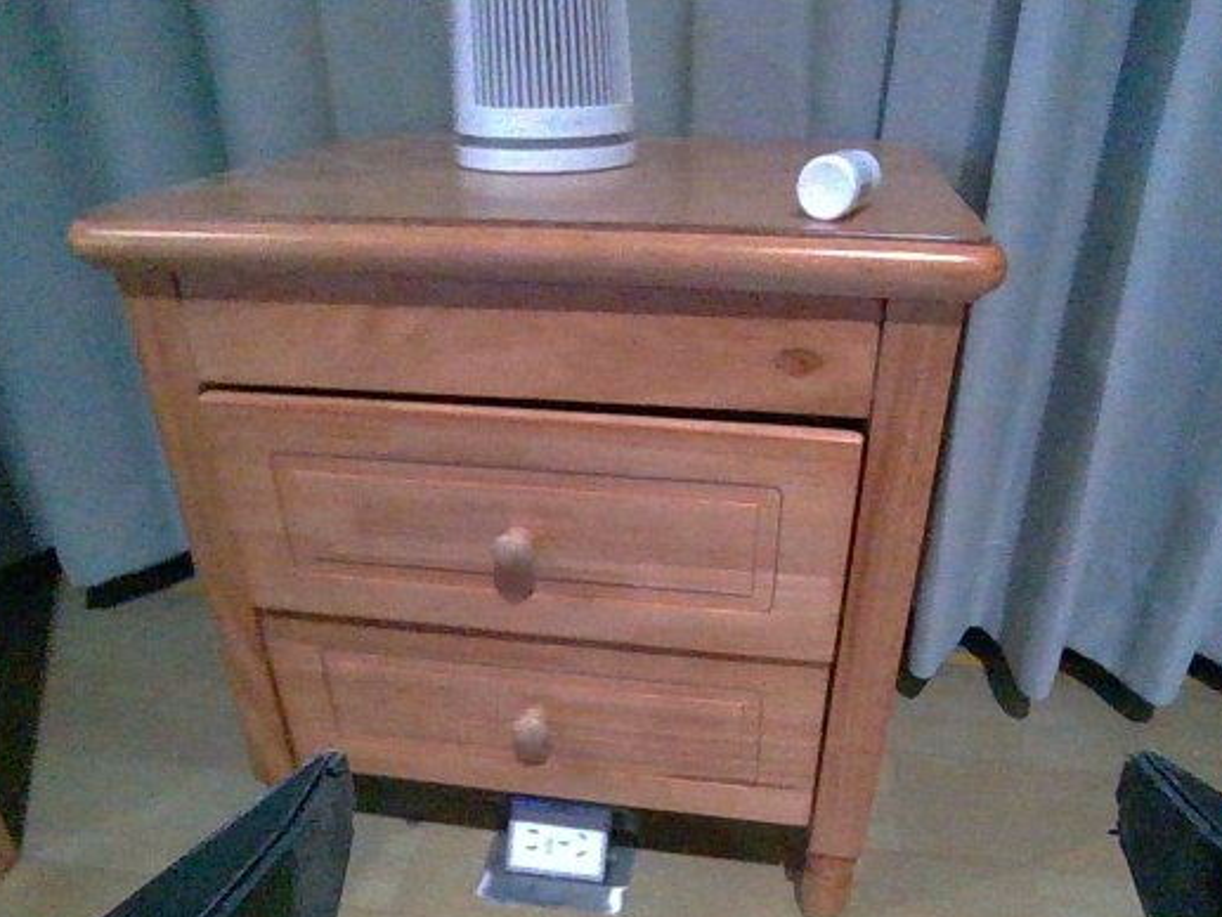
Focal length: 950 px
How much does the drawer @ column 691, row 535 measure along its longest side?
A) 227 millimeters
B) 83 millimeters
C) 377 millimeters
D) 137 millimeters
C
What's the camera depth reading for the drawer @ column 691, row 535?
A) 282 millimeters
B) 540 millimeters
B
